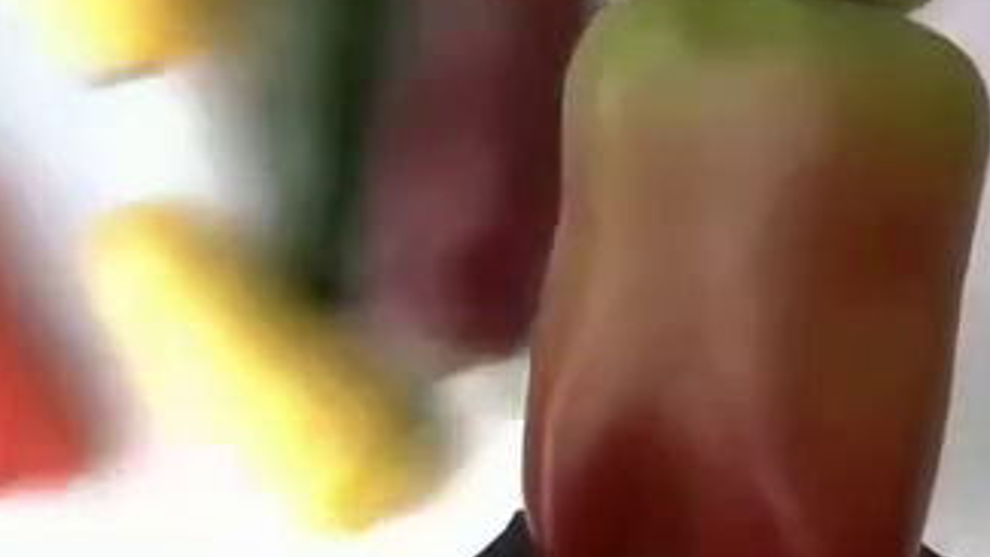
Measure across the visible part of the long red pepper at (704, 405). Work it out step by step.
Actual size ≈ 3.4 cm
Edges: (531, 382), (939, 438)
Size in the image = √((939 − 531)² + (438 − 382)²) = 412 px
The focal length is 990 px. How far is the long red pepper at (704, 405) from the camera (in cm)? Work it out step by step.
Distance = focal length × actual size / size in the image = 990 × 3.4 / 412 = 8.2 cm
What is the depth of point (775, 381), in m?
0.077
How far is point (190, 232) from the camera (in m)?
0.262
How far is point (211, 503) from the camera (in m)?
0.301
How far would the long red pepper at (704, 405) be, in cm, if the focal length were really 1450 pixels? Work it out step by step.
Distance = focal length × actual size / size in the image = 1450 × 3.4 / 412 = 12.0 cm
